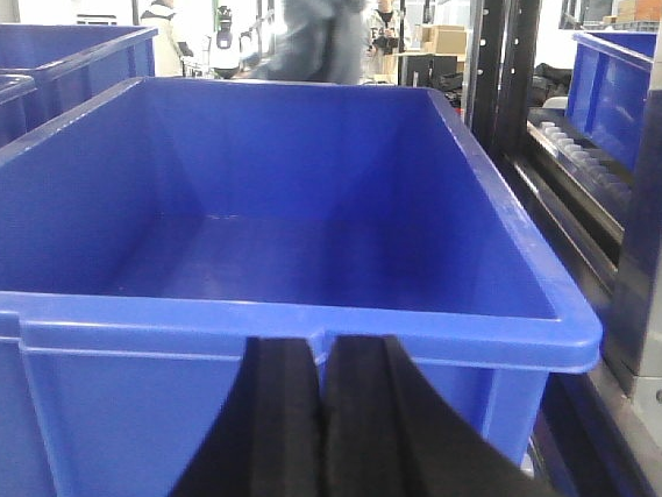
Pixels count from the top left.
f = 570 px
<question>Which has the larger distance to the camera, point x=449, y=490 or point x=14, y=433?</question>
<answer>point x=14, y=433</answer>
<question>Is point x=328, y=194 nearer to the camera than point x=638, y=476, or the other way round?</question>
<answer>point x=638, y=476</answer>
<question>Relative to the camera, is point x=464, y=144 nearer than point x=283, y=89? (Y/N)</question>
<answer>Y</answer>
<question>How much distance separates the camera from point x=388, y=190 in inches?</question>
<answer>27.7</answer>
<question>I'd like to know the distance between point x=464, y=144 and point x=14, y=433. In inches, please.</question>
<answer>14.1</answer>
